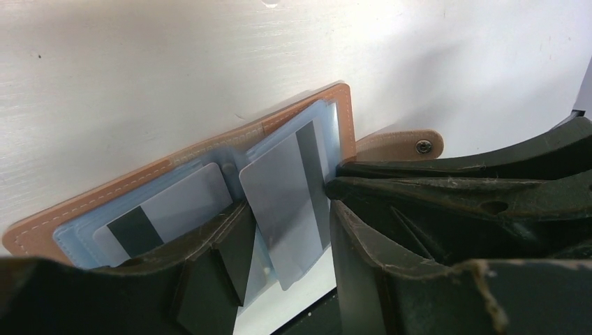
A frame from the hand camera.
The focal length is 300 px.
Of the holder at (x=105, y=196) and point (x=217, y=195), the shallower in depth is the holder at (x=105, y=196).
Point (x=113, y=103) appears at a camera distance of 4in.
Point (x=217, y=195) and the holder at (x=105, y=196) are 2in apart.
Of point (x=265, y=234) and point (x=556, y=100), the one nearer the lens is point (x=265, y=234).
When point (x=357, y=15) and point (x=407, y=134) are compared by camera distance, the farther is point (x=407, y=134).
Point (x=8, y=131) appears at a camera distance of 4in.
